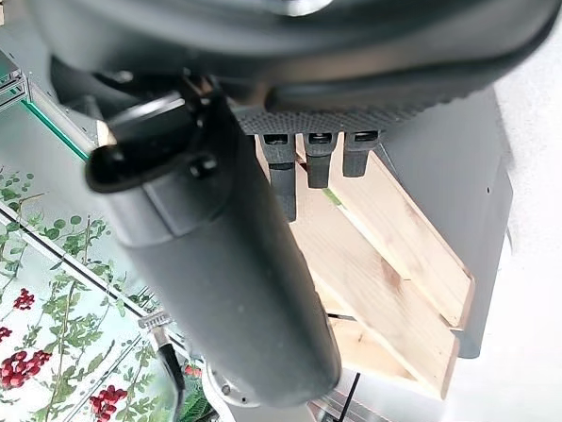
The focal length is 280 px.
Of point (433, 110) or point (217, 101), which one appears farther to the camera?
point (433, 110)

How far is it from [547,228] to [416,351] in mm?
616

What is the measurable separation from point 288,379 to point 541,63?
630 millimetres

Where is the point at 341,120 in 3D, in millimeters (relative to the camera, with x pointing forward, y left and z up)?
(76, -16, 24)

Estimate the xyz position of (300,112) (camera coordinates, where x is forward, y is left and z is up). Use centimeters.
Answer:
(7.2, -0.5, 2.4)

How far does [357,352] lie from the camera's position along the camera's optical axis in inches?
14.54

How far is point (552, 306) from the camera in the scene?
794 mm

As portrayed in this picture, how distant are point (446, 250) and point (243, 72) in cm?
34.4

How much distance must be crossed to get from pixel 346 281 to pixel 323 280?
2.5 cm

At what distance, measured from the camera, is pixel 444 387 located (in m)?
0.278

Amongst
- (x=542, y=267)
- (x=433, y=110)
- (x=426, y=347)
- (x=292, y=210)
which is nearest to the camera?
(x=292, y=210)

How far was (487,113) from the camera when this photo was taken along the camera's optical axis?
21.59 inches

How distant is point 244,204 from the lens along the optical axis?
64 millimetres

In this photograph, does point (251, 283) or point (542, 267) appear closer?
point (251, 283)

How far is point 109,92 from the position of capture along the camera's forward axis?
55 mm

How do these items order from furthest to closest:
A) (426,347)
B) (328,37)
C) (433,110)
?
(433,110) > (426,347) > (328,37)

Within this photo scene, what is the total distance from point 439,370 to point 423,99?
317 mm

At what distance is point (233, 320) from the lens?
70 mm

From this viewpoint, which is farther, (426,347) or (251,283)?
(426,347)

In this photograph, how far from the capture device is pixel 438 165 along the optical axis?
418 mm

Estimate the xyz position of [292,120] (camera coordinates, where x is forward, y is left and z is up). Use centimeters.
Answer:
(7.7, -0.3, 2.4)

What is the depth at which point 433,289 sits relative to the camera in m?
0.303
